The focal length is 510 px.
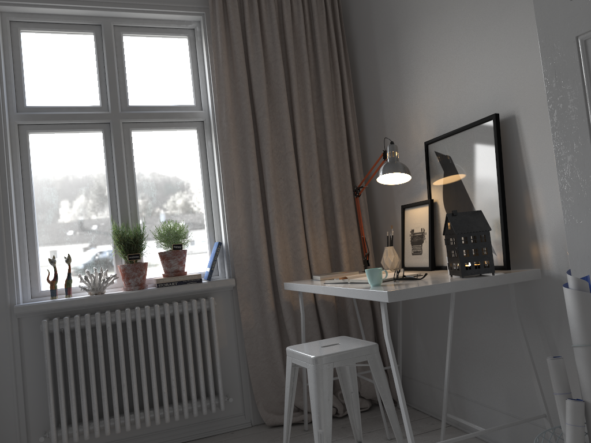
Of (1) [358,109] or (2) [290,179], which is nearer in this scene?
(2) [290,179]

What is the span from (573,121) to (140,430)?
7.96ft

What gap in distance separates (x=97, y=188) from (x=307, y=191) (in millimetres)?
1165

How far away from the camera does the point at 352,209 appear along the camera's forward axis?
3.02 metres

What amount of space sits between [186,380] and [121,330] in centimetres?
47

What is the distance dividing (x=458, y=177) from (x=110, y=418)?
6.67 feet

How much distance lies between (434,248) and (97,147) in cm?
188

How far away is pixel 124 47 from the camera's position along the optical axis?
292 cm

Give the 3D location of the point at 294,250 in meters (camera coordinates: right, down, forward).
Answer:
(-0.01, 0.17, 2.89)

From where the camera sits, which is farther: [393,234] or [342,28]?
[342,28]

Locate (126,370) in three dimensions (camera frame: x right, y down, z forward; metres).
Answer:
(-0.88, 0.79, 2.66)

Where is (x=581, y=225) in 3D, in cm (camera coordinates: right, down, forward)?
(88, 2, 157)

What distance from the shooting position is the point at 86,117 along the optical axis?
2774 millimetres

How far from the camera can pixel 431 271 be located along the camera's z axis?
2337 millimetres

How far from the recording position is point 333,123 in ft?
10.0

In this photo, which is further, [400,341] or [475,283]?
[400,341]

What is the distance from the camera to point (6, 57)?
267 centimetres

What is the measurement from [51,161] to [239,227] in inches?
41.9

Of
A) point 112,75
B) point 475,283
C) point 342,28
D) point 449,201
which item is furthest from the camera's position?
point 342,28

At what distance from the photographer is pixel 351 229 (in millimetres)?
3006

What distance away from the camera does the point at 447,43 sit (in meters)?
2.33

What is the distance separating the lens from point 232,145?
2.84 m

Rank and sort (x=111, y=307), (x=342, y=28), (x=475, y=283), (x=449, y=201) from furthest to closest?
(x=342, y=28), (x=111, y=307), (x=449, y=201), (x=475, y=283)
